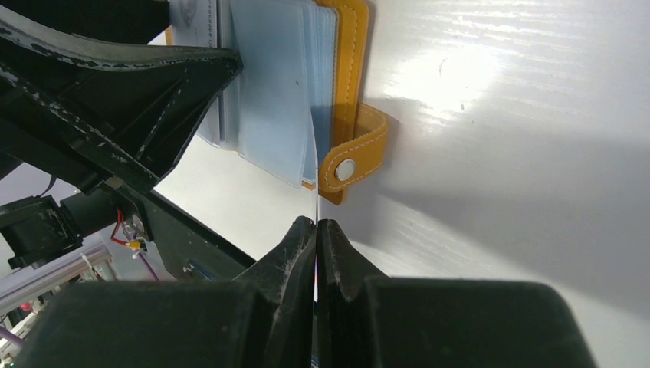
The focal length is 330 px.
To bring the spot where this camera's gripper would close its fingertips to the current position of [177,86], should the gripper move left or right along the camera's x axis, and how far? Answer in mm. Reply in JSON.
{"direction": "left", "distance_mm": 66}

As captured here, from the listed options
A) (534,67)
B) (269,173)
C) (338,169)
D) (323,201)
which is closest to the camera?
(534,67)

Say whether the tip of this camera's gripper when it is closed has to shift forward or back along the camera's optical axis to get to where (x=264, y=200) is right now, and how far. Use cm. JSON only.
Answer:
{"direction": "forward", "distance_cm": 9.2}

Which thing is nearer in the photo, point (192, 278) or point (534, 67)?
point (534, 67)

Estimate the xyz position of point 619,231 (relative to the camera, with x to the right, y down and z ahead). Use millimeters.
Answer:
(97, 16, 107)

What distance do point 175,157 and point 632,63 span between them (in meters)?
0.178

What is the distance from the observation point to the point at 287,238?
11.2cm

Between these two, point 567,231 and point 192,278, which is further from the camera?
point 192,278

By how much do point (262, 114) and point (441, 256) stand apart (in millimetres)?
120

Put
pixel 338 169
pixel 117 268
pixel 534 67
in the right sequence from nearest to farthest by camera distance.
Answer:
pixel 534 67
pixel 338 169
pixel 117 268

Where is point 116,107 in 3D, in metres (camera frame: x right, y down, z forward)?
(-0.086, -0.031, 0.137)

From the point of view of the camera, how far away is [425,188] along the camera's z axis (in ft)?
0.488

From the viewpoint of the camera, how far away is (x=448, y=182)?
5.50 inches

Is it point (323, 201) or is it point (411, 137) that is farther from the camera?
point (323, 201)

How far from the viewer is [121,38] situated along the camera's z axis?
0.184 m

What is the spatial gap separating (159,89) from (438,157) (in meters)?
0.127

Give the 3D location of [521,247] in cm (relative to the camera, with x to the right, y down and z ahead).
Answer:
(7.9, 2.6, 13.1)

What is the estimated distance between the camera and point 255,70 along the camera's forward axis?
0.174 m

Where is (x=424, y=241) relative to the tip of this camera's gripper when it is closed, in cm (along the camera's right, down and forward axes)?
(5.2, 1.1, 1.2)

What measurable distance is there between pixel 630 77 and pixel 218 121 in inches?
7.69

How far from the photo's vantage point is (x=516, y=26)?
102 millimetres

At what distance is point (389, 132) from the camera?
5.81 inches

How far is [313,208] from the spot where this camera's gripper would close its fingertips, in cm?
5.7

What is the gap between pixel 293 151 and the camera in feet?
0.595

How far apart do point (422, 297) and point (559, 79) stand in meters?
0.102

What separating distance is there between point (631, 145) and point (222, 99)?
188 millimetres

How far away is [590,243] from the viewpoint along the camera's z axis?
4.50 inches
